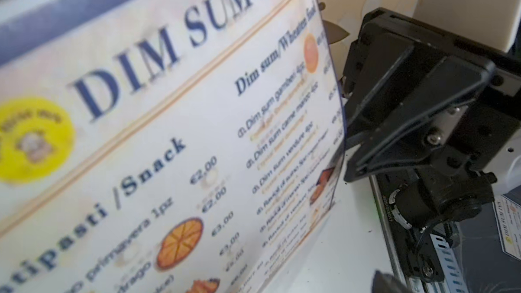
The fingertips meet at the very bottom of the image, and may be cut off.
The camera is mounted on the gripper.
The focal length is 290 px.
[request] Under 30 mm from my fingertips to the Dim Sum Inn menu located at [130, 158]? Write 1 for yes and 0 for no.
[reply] 0
